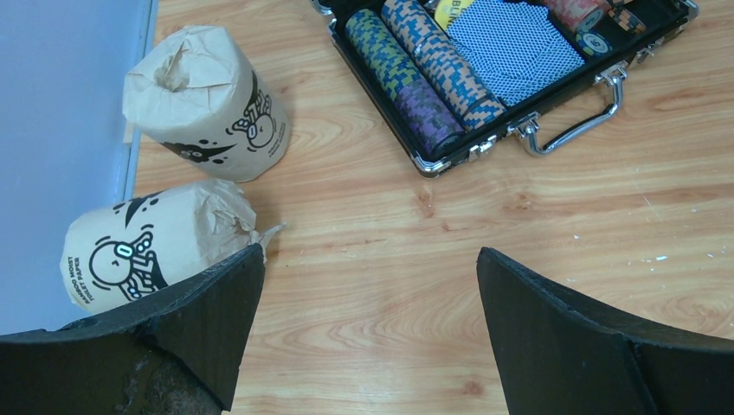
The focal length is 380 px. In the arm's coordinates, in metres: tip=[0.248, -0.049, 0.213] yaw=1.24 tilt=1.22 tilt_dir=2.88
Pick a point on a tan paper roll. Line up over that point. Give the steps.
Tan paper roll: pixel (144, 242)
Where the gripper would land: (408, 300)
Error right in the picture ≈ -0.192 m
Error up in the picture ≈ 0.035 m
Picture right, in the arm's axes = (cos(yaw), sin(yaw)) = (cos(1.24), sin(1.24)) = (0.325, 0.946)
Picture up, in the arm's axes = (-sin(yaw), cos(yaw)) = (-0.946, 0.325)
Move = error right × picture right + error up × picture up = -0.192 × (0.325, 0.946) + 0.035 × (-0.946, 0.325) = (-0.096, -0.170) m
Goal = tip + move = (0.248, -0.049) + (-0.096, -0.170) = (0.152, -0.219) m
Length of the move = √((-0.096)² + (-0.170)²) = 0.195 m
Lined up before moving (within 0.02 m)? 0.195 ≥ 0.02, so no
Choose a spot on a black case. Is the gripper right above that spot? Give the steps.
Black case: pixel (584, 78)
Where the gripper would land: (408, 300)
Error right in the picture ≈ 0.169 m
Error up in the picture ≈ 0.194 m
Picture right, in the arm's axes = (cos(yaw), sin(yaw)) = (cos(1.24), sin(1.24)) = (0.325, 0.946)
Picture up, in the arm's axes = (-sin(yaw), cos(yaw)) = (-0.946, 0.325)
Move = error right × picture right + error up × picture up = 0.169 × (0.325, 0.946) + 0.194 × (-0.946, 0.325) = (-0.129, 0.223) m
Goal = tip + move = (0.248, -0.049) + (-0.129, 0.223) = (0.119, 0.174) m
Length of the move = √((-0.129)² + 0.223²) = 0.258 m
Lined up (within 0.02 m)? 0.258 ≥ 0.02, so no
